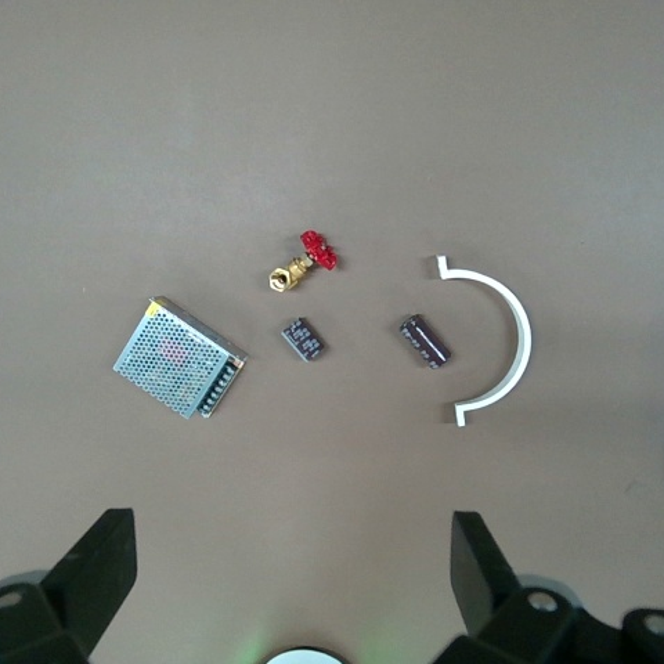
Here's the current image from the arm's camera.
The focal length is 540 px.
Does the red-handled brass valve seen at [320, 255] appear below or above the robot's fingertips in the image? In the image, the red-handled brass valve seen at [320, 255] is above the robot's fingertips.
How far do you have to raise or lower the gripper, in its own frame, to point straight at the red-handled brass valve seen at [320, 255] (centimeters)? The gripper should go 11.5cm up.
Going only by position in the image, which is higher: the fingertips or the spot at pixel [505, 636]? The fingertips are higher in the image.
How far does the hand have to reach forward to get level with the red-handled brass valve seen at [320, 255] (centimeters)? 43.4cm more.
